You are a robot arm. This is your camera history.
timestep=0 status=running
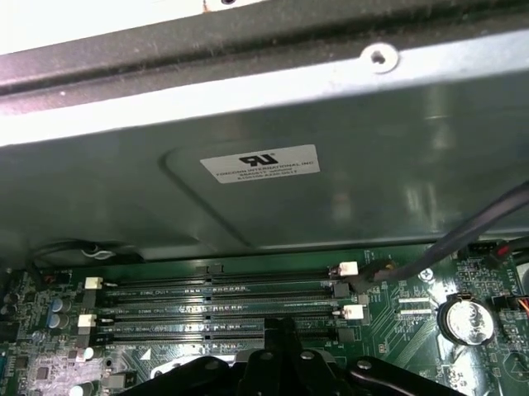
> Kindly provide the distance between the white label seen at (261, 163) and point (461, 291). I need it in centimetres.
13.5 cm
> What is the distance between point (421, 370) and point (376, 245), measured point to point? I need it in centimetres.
6.2 cm
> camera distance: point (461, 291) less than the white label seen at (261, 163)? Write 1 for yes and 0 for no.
0
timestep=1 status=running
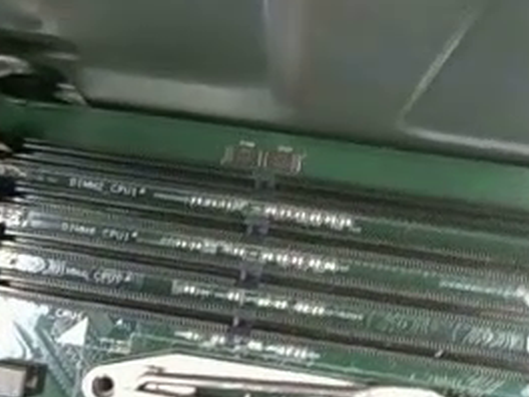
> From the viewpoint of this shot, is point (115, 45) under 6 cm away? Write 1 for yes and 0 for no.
0
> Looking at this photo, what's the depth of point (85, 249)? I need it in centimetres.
17.9 cm
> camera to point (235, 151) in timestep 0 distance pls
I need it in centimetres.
7.9 cm
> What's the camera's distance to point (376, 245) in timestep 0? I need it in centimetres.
17.4 cm
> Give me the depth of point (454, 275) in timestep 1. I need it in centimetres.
17.7 cm
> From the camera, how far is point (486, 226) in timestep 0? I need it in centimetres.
9.2 cm
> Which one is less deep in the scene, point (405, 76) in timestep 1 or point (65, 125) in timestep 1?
Point (405, 76) in timestep 1
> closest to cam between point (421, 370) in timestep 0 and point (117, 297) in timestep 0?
Point (421, 370) in timestep 0
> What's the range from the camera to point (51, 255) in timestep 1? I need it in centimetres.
17.9 cm
